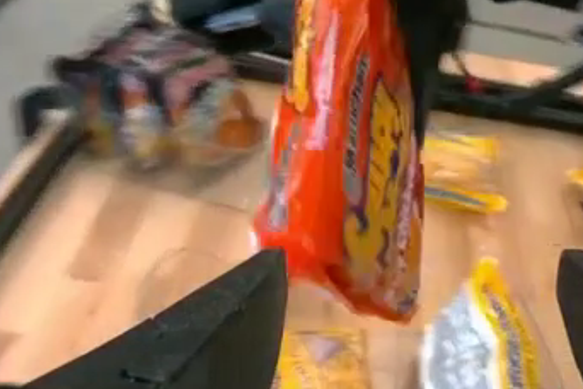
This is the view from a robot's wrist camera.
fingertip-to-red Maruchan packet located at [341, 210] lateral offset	left 2.0 cm
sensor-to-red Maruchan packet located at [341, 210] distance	15.8 cm
